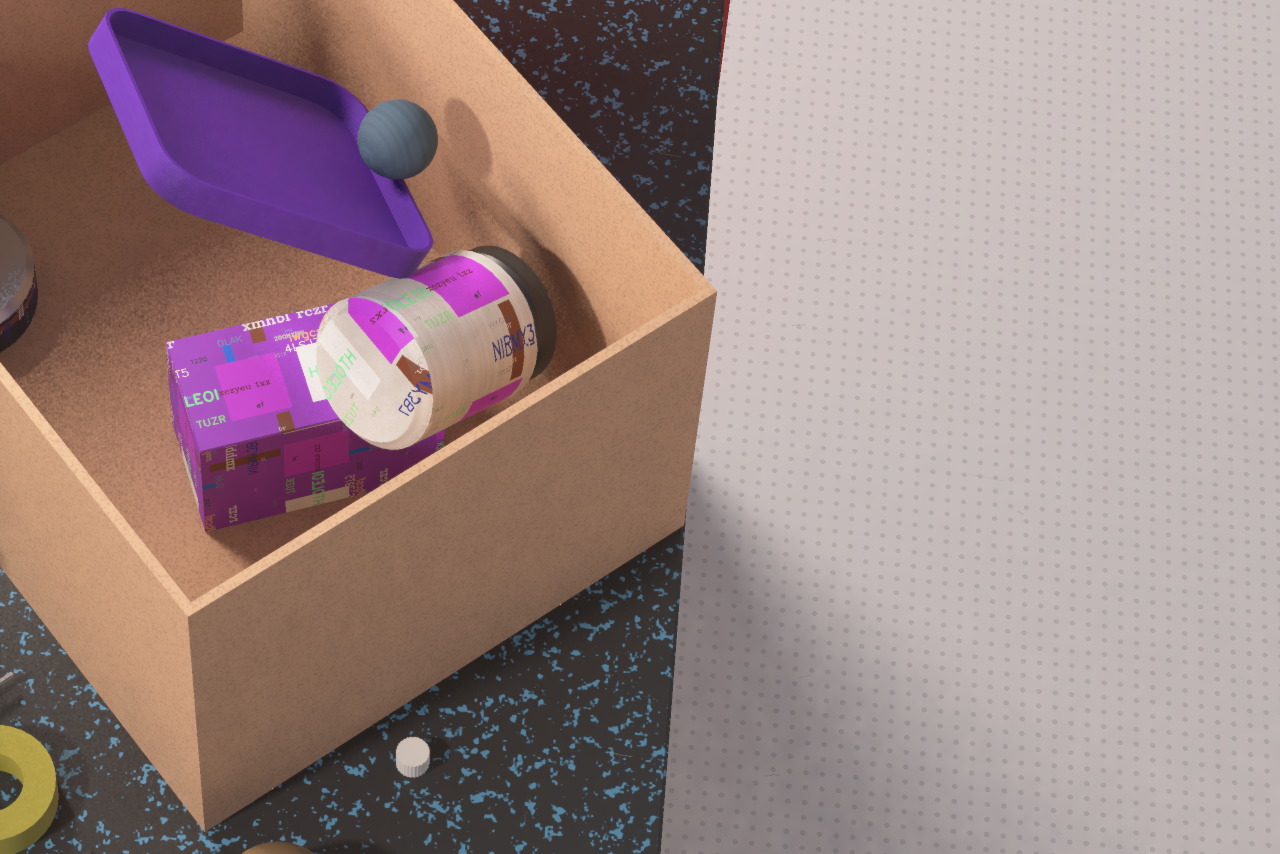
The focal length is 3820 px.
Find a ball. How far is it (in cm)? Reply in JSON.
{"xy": [397, 139], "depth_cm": 187.5}
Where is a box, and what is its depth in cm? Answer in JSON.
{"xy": [269, 424], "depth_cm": 190.7}
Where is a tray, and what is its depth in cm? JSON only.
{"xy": [254, 144], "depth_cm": 187.3}
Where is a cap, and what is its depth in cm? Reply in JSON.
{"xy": [412, 757], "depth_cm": 189.4}
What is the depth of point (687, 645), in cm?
280.8
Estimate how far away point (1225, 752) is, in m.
2.789
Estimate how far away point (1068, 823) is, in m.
2.751
